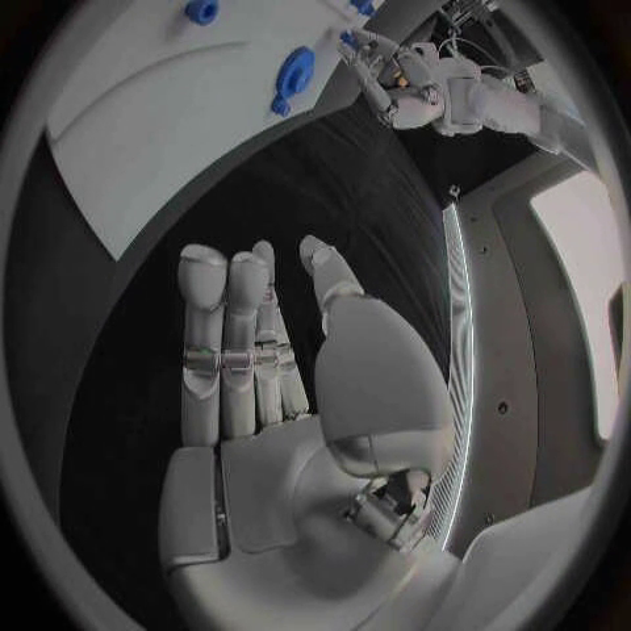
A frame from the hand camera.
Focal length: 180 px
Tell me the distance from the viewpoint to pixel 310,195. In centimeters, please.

77.5 cm

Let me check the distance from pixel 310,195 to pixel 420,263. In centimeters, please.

103.9 cm

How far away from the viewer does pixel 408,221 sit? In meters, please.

1.294 m

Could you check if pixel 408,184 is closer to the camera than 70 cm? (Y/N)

N

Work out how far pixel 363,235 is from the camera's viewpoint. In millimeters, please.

933 mm

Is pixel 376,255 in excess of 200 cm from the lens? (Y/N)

N

